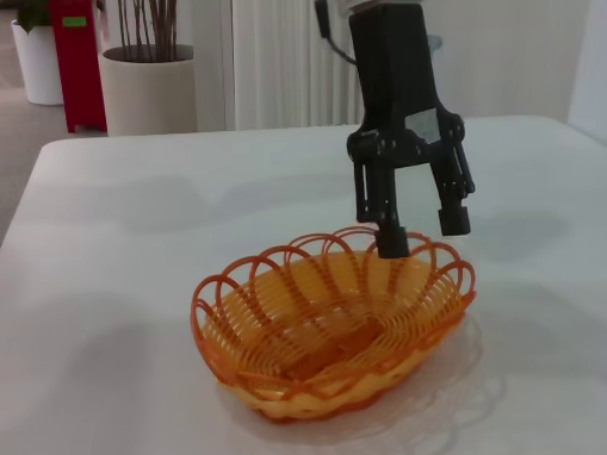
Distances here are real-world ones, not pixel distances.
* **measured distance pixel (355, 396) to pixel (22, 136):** 285.8 centimeters
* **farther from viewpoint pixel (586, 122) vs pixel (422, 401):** Pixel (586, 122)
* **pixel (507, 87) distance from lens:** 104.3 centimeters
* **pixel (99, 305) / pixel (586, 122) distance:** 61.1 centimeters
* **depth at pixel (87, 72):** 289.8 centimeters
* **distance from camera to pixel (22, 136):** 293.4 centimeters
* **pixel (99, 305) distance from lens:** 48.9 centimeters
